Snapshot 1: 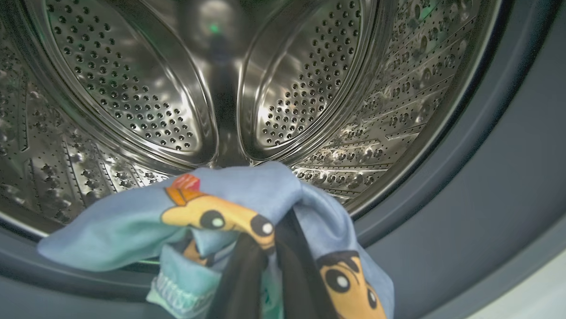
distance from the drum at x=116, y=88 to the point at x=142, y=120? about 61 millimeters
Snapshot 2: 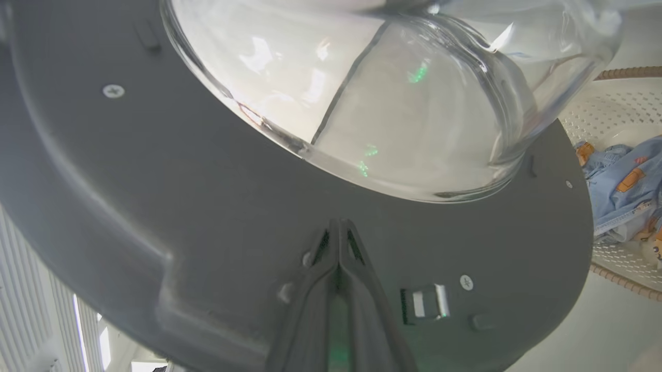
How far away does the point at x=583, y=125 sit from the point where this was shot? about 373 millimeters
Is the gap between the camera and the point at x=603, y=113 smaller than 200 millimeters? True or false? false
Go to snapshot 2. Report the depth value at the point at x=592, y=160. about 372 millimeters
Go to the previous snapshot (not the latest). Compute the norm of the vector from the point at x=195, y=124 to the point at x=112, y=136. about 138 millimeters
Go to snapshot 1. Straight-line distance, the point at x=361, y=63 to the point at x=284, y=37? about 138 millimeters
